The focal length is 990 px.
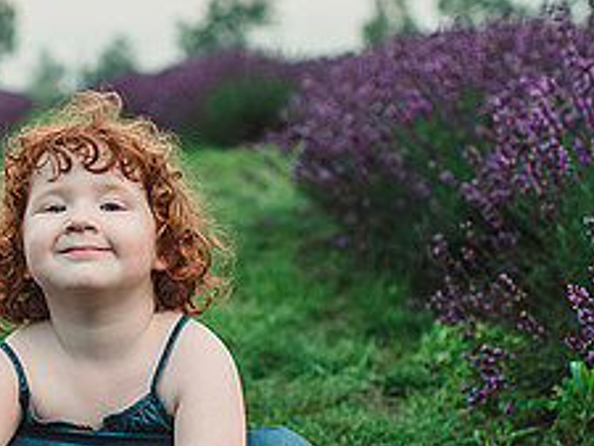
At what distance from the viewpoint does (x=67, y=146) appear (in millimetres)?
1990

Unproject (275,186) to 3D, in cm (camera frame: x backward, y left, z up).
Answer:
(-704, 16, 26)

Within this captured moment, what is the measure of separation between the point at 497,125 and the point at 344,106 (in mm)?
1644

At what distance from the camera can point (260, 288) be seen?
181 inches

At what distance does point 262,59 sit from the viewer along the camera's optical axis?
425 inches

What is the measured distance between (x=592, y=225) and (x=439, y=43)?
9.11 ft

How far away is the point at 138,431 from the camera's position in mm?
1926

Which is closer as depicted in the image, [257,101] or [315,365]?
[315,365]

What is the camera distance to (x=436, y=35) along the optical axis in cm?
535

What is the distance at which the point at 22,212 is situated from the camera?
2.14m

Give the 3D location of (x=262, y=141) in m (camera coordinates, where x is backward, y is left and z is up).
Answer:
(-8.93, 0.32, 0.73)

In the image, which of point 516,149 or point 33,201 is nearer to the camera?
point 33,201

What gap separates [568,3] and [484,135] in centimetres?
58

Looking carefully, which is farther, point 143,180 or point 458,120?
point 458,120

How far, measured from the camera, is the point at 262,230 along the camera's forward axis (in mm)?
5726

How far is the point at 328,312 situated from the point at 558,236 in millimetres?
1371

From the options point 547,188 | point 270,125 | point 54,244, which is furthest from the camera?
point 270,125

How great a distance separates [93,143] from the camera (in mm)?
1988

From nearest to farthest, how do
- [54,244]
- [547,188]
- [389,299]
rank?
[54,244] → [547,188] → [389,299]

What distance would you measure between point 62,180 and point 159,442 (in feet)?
1.84

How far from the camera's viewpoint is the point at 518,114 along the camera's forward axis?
3746mm

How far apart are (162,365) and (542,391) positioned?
1.54 m

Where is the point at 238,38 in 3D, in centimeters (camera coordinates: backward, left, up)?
(-4377, 263, 812)
